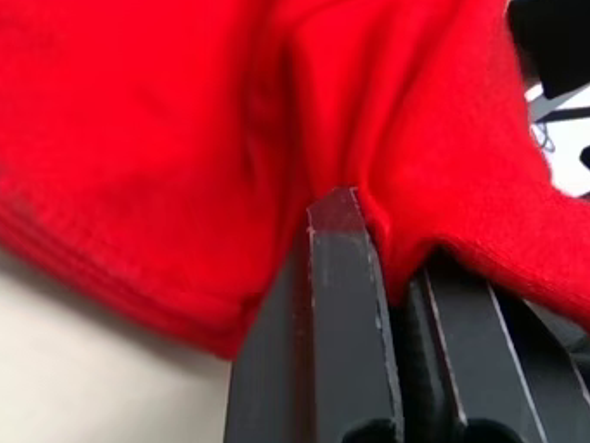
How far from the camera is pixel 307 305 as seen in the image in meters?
0.067

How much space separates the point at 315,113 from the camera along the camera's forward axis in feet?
0.358

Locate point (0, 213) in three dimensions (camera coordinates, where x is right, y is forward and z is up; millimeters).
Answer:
(-40, 92, 1)

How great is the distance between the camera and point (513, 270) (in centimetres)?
6.8

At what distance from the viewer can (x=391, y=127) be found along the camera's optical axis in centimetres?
10.1

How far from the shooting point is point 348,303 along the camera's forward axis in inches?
2.60

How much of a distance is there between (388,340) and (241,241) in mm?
47

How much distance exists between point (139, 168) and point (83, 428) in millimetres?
38

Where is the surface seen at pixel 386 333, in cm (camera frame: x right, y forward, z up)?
(0.8, 6.5, -1.0)

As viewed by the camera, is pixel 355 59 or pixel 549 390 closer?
pixel 549 390

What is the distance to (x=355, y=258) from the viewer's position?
70 mm

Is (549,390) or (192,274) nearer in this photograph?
(549,390)

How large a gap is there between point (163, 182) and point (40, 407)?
0.118ft

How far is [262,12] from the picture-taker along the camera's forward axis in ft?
0.440

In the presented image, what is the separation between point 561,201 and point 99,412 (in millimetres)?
69

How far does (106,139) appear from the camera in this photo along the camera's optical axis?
0.344 feet

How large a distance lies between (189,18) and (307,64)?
0.028 meters

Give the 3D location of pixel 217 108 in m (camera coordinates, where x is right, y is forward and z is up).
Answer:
(-0.014, 0.117, 0.020)

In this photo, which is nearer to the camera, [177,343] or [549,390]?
[549,390]

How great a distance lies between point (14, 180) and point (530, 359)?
7.0 centimetres

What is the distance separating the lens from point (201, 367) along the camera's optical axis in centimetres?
10.5
